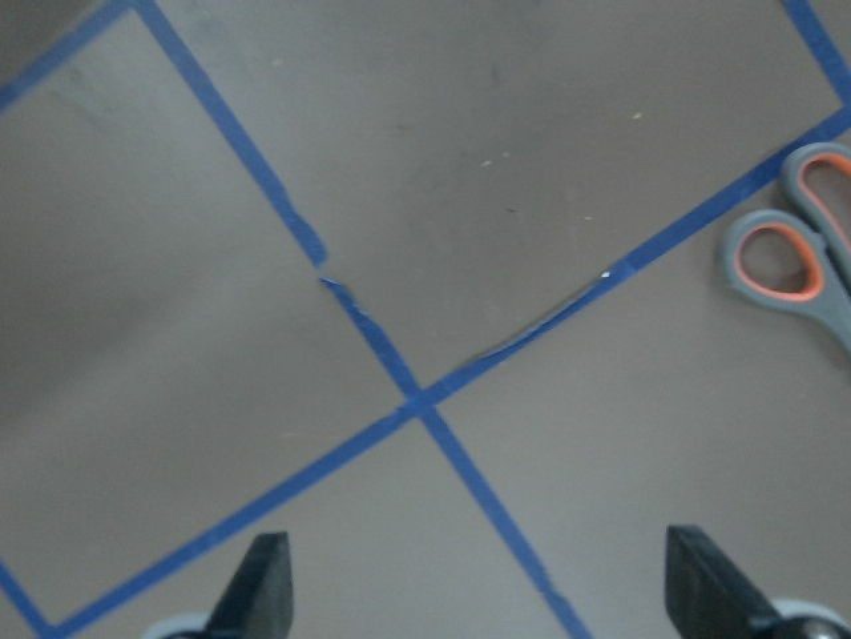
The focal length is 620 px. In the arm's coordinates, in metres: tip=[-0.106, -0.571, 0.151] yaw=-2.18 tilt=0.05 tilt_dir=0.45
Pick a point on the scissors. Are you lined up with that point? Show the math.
Scissors: at (817, 236)
Going straight down, the gripper lands at: (469, 415)
Gap right in the image ~ 0.156 m
Gap up in the image ~ 0.082 m
Image right, in the arm's axes = (cos(yaw), sin(yaw)) = (cos(-2.18), sin(-2.18)) = (-0.572, -0.820)
Image up, in the arm's axes = (-sin(yaw), cos(yaw)) = (0.820, -0.572)
Move = gap right * image right + gap up * image up = 0.156 * (-0.572, -0.820) + 0.082 * (0.820, -0.572) = (-0.022, -0.175) m
Goal = tip + move = (-0.106, -0.571) + (-0.022, -0.175) = (-0.128, -0.746) m
Length of the move = sqrt((-0.022)**2 + (-0.175)**2) = 0.176 m
Lined up (within 0.02 m)? 0.176 >= 0.02, so no
